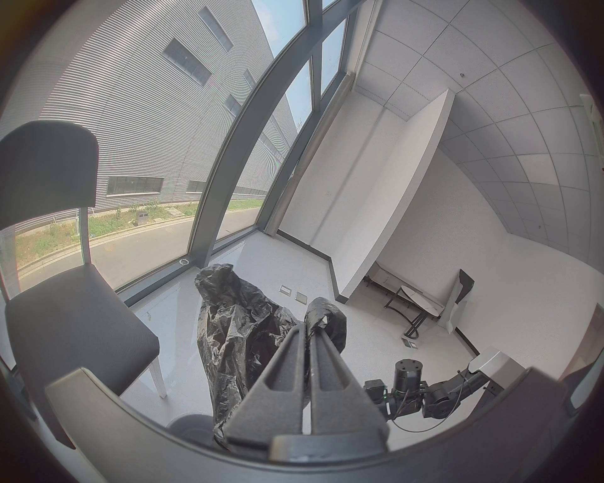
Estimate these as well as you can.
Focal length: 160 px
**Question:** What's the camera's distance to the spot at pixel column 293, row 195 (m)?
**Answer:** 2.67

**Question:** Let me check the distance from the spot at pixel column 300, row 177 to the spot at pixel column 251, row 211. Give it in m.
**Answer:** 0.92

**Question:** which of the spot at pixel column 356, row 103 and the spot at pixel column 446, row 238 does the camera see from farther away
**Answer:** spot at pixel column 446, row 238

**Question:** Distance, the spot at pixel column 293, row 195 to the spot at pixel column 332, row 156 (m)?
**Answer:** 0.92

**Question:** What depth does the camera see the spot at pixel column 251, row 211 at (m)?
**Answer:** 2.11

**Question:** Straight-line distance, the spot at pixel column 369, row 201 to the spot at pixel column 356, row 103 (m)?
**Answer:** 1.76

**Question:** Say the depth of the spot at pixel column 300, row 177. Give it in m.
**Answer:** 2.39

**Question:** Need depth of the spot at pixel column 369, row 201 from the camera. Give it in m.
**Answer:** 2.38

